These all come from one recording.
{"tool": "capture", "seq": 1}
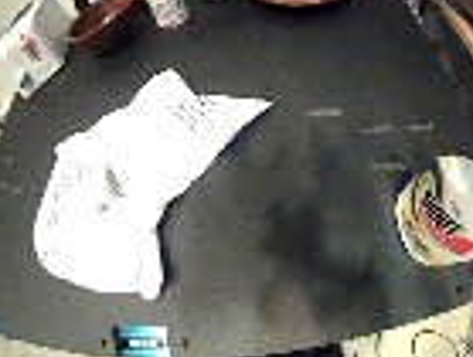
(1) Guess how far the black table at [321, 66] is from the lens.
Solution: 414 millimeters.
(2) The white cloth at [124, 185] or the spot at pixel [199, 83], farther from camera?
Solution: The spot at pixel [199, 83].
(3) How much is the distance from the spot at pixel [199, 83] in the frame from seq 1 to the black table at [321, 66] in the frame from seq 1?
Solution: 216 millimeters.
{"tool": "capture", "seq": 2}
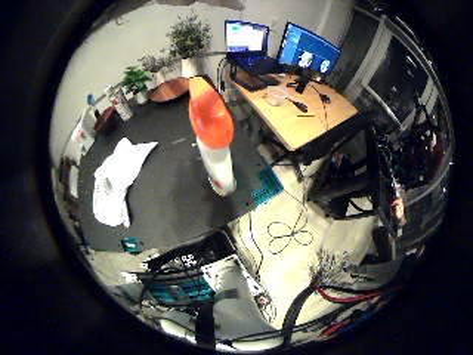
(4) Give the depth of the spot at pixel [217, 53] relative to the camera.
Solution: 634 millimeters.
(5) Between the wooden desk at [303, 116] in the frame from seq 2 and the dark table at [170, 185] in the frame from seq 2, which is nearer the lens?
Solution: The dark table.
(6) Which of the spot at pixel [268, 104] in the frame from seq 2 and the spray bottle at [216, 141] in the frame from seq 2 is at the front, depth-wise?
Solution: The spray bottle at [216, 141] in the frame from seq 2.
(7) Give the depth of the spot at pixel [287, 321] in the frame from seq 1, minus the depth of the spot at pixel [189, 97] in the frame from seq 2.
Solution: -236 millimeters.
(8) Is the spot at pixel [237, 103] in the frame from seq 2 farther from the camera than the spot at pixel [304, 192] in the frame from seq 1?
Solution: Yes.
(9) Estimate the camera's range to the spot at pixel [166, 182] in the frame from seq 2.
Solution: 284 millimeters.
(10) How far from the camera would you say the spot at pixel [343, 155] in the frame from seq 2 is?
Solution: 1246 millimeters.
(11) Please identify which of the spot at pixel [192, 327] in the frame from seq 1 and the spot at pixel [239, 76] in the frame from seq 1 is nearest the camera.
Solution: The spot at pixel [192, 327] in the frame from seq 1.
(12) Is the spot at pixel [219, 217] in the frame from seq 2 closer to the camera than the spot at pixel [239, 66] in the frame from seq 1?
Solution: Yes.
